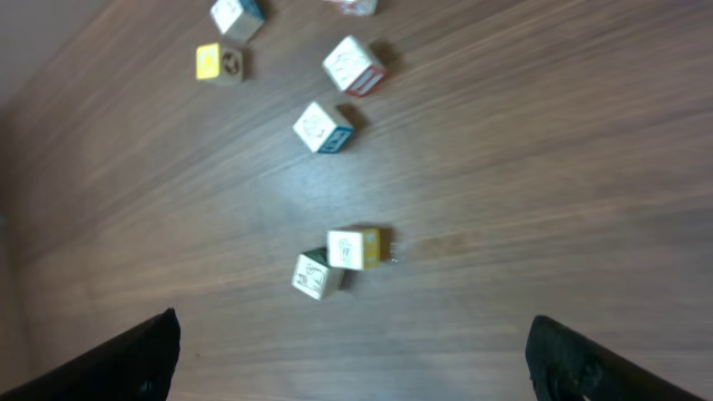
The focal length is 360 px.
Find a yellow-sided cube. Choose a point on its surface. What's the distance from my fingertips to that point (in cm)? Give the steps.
Where the fingertips would meet: pixel (352, 332), depth ≈ 9.5 cm
Yellow-sided cube: pixel (218, 59), depth ≈ 33.1 cm
Forward = object depth - fingertip depth = 33.1 - 9.5 = 23.6 cm
Right of the fingertips ≈ -12.3 cm
Down from the fingertips ≈ -16.4 cm
Straight-line distance = √(forward² + right² + down²) = √(23.6² + (-12.3)² + (-16.4)²) = 31.3 cm
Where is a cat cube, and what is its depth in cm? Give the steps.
Pixel: (323, 127)
Opposite edges: (305, 111), (341, 147)
Size in pixels = √((341 - 305)² + (147 - 111)²) = 51 px
Real size ≈ 4.2 cm
Distance = focal length × real size / size in pixels = 360 × 4.2 / 51 = 29.6 cm
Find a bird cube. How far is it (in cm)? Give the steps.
Pixel: (354, 70)
Opposite edges: (335, 50), (373, 88)
Size in pixels = √((373 - 335)² + (88 - 50)²) = 54 px
Real size ≈ 4.1 cm
Distance = focal length × real size / size in pixels = 360 × 4.1 / 54 = 27.3 cm
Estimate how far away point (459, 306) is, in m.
0.273
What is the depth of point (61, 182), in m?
0.548
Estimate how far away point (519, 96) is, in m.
0.243
